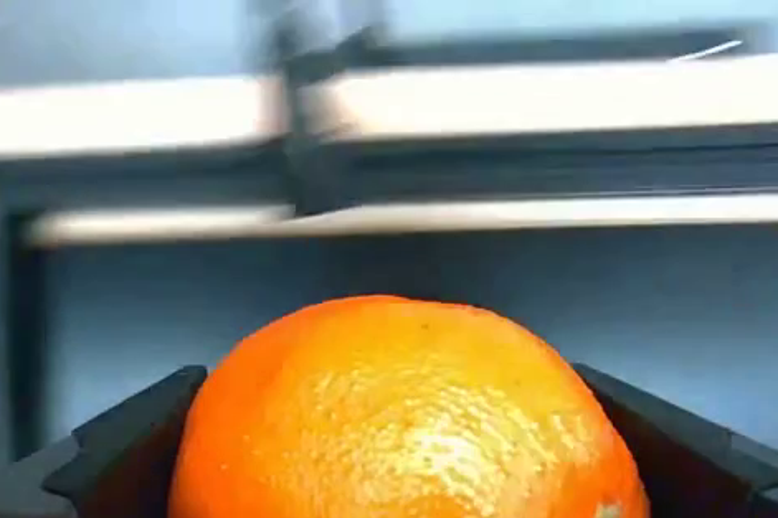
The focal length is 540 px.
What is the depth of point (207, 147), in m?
0.169
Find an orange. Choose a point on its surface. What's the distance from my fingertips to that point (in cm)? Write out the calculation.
Where the fingertips would meet: at (388, 395), depth ≈ 11.0 cm
Orange: at (407, 464), depth ≈ 6.4 cm
Forward = object depth - fingertip depth = 6.4 - 11.0 = -4.6 cm
Right of the fingertips ≈ -0.2 cm
Down from the fingertips ≈ 0.0 cm
Total distance = sqrt(forward^2 + right^2 + down^2) = sqrt((-4.6)^2 + (-0.2)^2 + 0.0^2) = 4.6 cm
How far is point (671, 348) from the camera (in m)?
0.169
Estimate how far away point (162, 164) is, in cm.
17.3
